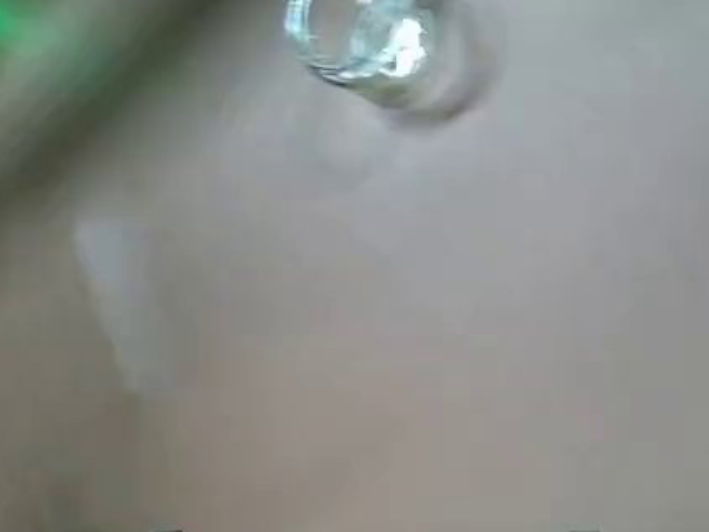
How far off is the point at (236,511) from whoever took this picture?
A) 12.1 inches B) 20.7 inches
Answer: B)
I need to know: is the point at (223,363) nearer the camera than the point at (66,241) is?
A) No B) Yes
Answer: B)
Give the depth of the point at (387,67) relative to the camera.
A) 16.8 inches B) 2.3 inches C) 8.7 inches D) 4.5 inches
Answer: A)
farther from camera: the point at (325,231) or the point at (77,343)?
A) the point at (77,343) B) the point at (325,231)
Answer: A)
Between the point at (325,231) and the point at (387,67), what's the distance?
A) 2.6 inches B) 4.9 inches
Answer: B)
